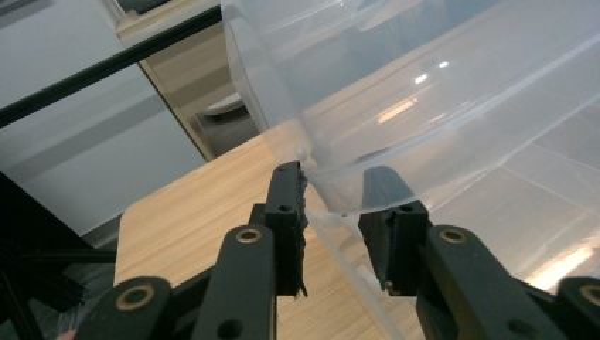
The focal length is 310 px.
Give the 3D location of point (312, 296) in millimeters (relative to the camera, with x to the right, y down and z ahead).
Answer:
(11, 114, 272)

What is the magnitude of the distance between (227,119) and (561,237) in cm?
185.4

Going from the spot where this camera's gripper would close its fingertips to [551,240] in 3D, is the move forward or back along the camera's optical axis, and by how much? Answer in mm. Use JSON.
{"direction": "forward", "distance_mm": 118}

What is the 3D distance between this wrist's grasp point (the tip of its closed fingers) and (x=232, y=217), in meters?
0.291

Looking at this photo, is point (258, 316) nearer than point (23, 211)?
Yes

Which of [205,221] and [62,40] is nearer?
[205,221]

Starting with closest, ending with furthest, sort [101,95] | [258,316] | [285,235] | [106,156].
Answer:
[258,316], [285,235], [101,95], [106,156]

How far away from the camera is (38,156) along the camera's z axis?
3.858ft

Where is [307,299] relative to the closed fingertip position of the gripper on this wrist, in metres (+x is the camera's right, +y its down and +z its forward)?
(-0.003, 0.109, 0.159)

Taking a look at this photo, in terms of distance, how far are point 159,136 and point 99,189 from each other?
13.70 inches

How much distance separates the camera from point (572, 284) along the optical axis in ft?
0.186

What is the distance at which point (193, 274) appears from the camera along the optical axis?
33.7 cm

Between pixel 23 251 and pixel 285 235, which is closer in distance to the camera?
pixel 285 235

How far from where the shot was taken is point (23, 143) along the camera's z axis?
1.136 metres

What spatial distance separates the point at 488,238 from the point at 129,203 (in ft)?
4.935

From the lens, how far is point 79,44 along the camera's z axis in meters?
1.071

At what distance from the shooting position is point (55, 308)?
115.5 cm

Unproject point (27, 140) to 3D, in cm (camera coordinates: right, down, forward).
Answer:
(-101.7, -10.4, 113.8)

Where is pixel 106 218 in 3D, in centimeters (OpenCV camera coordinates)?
(-88.6, 23.1, 140.3)

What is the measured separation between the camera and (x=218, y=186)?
0.440 m

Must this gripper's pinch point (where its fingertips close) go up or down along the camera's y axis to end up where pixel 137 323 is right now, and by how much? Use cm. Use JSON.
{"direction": "down", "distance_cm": 1.9}

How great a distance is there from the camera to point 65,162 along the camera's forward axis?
1.222 m

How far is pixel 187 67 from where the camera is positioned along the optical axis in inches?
50.12

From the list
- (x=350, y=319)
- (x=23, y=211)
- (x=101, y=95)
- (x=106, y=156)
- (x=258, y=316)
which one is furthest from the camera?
(x=106, y=156)

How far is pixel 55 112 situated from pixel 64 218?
48.2 cm

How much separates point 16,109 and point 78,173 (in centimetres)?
48.1

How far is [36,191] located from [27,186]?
36 mm
